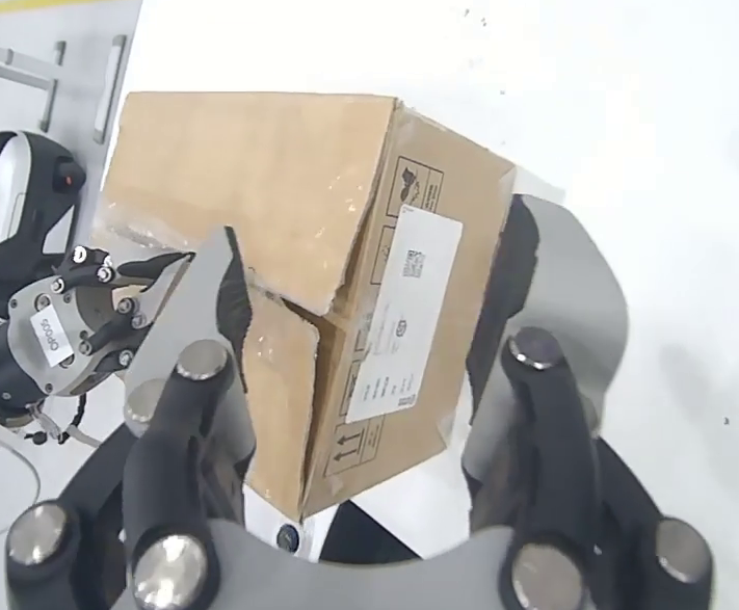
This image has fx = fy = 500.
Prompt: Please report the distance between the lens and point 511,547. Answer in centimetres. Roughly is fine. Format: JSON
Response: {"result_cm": 7}

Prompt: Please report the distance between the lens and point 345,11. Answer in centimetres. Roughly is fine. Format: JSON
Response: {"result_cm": 47}

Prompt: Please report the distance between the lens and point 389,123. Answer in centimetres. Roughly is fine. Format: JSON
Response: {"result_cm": 24}

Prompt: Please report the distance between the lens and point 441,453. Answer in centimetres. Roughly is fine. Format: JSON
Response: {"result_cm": 41}

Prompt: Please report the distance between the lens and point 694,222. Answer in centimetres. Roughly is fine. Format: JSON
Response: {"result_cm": 30}

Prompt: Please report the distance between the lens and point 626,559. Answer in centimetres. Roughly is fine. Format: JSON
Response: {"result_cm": 8}

